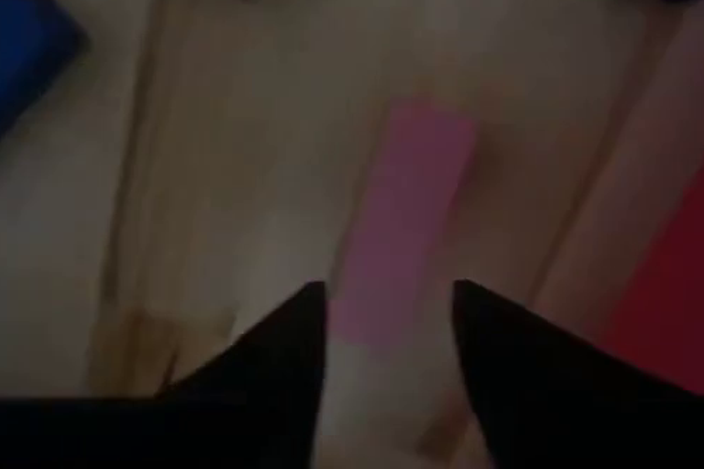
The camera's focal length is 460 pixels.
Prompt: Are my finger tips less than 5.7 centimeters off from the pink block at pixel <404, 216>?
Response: Yes

